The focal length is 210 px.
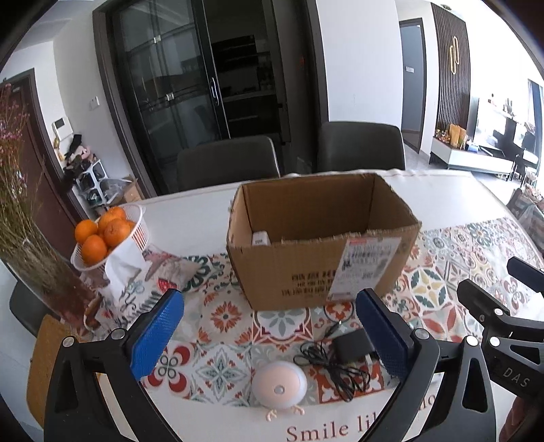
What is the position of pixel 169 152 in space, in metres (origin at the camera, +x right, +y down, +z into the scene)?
(-0.822, -0.646, 1.487)

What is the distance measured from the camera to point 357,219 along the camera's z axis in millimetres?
375

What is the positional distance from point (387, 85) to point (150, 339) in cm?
168.4

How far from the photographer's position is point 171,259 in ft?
1.206

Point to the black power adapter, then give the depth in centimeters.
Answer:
[350, 345], 23.8 centimeters

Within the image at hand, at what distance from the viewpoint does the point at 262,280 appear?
0.853 ft

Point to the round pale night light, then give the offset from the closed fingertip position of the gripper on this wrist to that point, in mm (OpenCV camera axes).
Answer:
(279,383), offset (13, 155, 80)

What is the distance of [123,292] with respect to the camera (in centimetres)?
29.0

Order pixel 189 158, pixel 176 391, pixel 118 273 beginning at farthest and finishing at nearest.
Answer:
pixel 189 158
pixel 118 273
pixel 176 391

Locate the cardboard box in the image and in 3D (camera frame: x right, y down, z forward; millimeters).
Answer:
(320, 245), at (54, 15, 218)

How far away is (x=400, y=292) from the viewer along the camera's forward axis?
0.306 meters

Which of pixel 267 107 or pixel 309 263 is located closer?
pixel 309 263

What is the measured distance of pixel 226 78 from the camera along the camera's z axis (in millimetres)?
2657

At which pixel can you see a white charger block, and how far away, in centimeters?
(260, 238), 37.7 centimeters

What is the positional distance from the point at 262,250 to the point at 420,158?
314.5cm

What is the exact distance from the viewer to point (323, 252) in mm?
225

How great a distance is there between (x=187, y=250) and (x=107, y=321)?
0.248 meters

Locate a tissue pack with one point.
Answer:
(126, 272)

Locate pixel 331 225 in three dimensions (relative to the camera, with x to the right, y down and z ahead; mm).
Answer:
(118, -12, 385)

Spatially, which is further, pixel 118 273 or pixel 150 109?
pixel 150 109

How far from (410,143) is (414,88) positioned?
1147 mm

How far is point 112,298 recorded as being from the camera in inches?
10.25
